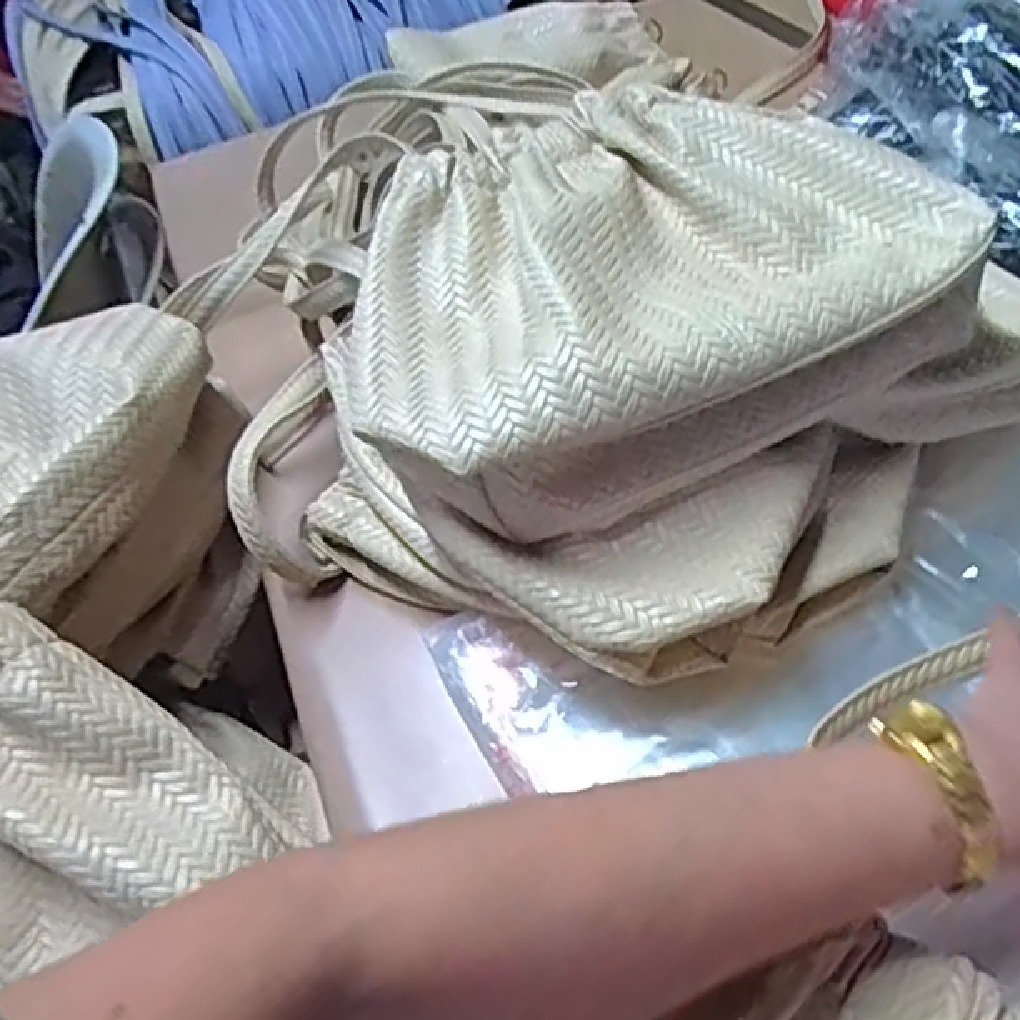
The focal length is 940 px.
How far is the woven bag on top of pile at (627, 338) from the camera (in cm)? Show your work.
Opposite edges: (355, 436), (922, 165)
Physical size ≈ 30.9 cm
Apparent size = √((922 - 355)² + (436 - 165)²) = 628 px
Depth = focal length · physical size / apparent size = 940 · 30.9 / 628 = 46.3 cm
